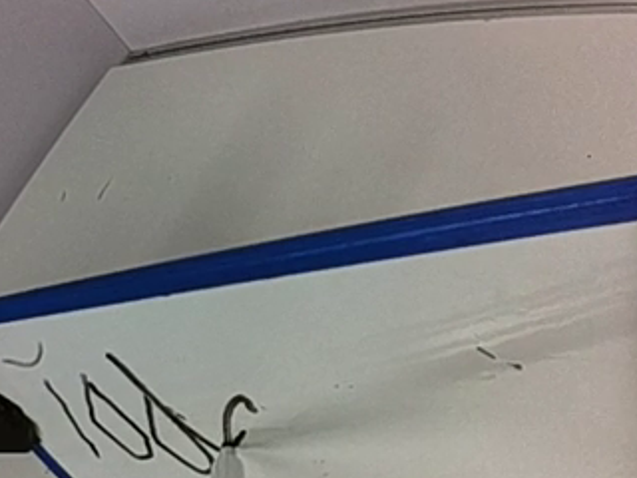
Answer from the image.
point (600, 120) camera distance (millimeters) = 409
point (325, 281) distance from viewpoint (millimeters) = 130
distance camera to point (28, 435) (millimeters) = 196
